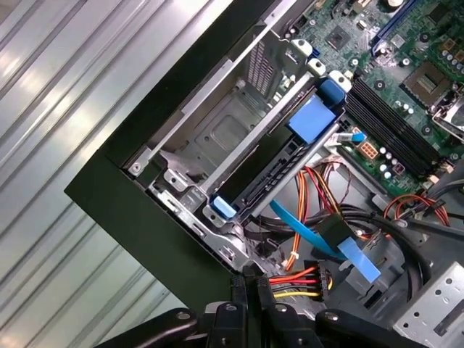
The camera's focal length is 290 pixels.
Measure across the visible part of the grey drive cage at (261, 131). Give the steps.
Actual size ≈ 13.7 cm
Edges: (181, 220), (323, 64)
Apparent size = √((323 - 181)² + (220 - 64)²) = 211 px
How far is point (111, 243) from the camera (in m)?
0.357
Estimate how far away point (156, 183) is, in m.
0.187
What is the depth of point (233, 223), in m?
0.200
